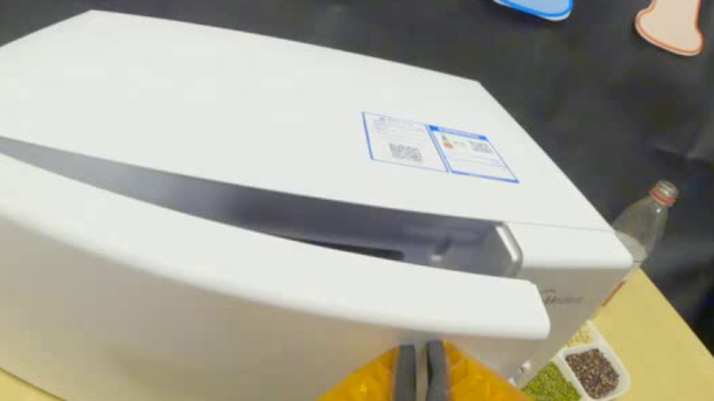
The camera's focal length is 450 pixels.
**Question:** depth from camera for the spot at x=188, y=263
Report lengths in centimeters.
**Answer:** Roughly 13.3 cm.

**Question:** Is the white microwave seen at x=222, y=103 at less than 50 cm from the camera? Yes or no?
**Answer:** yes

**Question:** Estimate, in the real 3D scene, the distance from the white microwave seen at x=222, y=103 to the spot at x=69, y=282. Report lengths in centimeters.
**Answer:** It's about 14.7 cm.

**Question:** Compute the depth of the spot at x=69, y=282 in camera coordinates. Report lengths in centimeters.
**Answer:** Close to 13.9 cm.

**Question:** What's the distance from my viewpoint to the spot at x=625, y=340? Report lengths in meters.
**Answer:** Its depth is about 0.499 m.

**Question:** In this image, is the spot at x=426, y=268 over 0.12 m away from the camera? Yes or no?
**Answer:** yes

